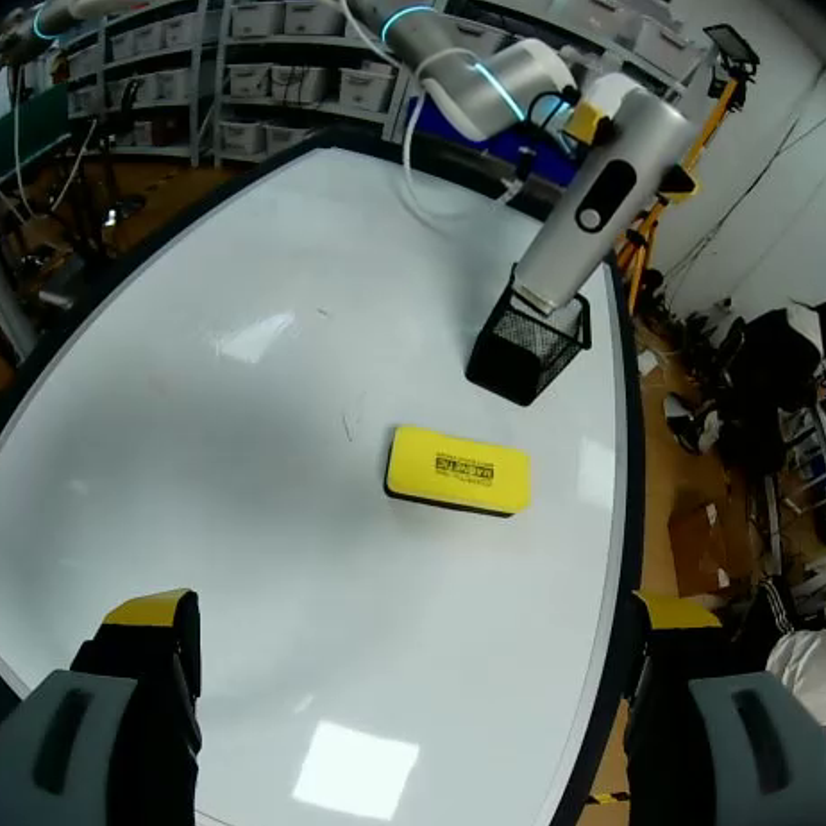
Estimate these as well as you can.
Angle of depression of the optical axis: 56 degrees
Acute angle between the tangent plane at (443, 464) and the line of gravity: 82 degrees
